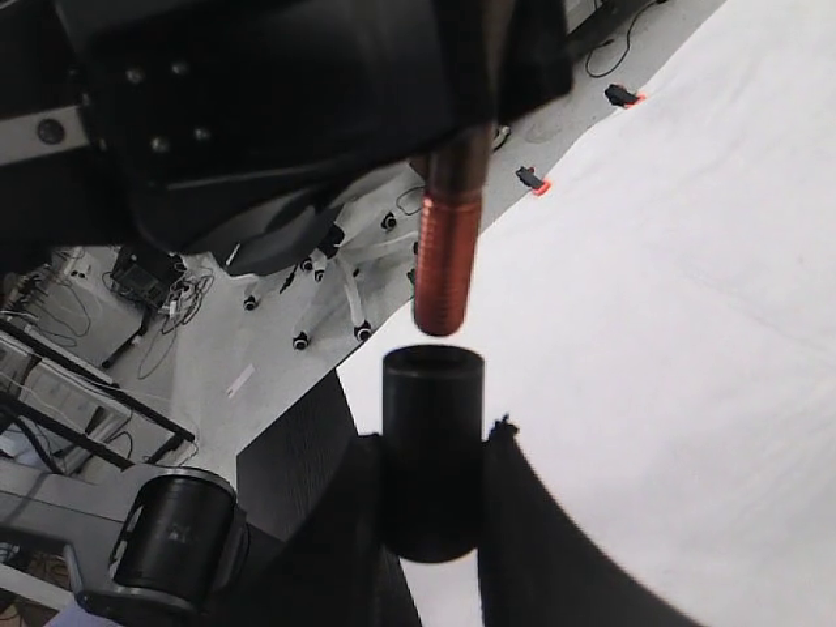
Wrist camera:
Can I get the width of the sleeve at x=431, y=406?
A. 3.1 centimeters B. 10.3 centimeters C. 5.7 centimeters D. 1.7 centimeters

D. 1.7 centimeters

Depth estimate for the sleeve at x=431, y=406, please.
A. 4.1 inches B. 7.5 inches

A. 4.1 inches

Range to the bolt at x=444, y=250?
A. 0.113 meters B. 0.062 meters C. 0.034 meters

A. 0.113 meters

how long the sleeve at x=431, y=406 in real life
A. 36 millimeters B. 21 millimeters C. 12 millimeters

A. 36 millimeters

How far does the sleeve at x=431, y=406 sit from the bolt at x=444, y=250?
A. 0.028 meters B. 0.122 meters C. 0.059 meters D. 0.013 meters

A. 0.028 meters

